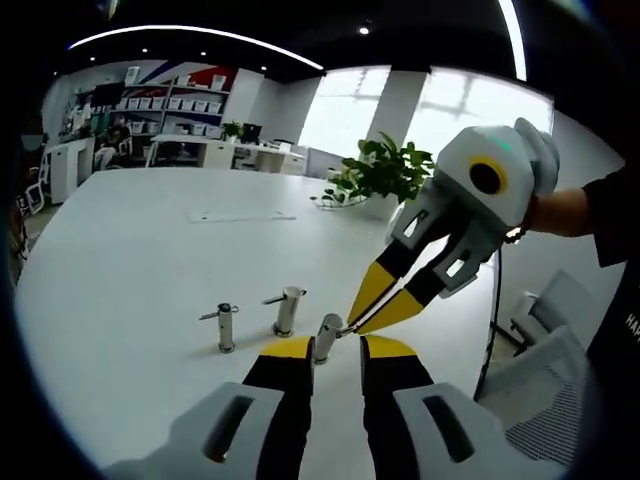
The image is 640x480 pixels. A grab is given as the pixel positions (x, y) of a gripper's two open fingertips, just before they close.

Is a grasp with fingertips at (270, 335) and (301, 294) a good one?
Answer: Yes

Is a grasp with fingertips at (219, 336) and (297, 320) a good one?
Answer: No

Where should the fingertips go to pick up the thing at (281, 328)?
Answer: [[276, 294], [305, 329]]

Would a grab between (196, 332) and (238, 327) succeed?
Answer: Yes

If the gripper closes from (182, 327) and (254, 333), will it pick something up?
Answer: Yes

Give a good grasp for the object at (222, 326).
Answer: [[192, 317], [248, 343]]

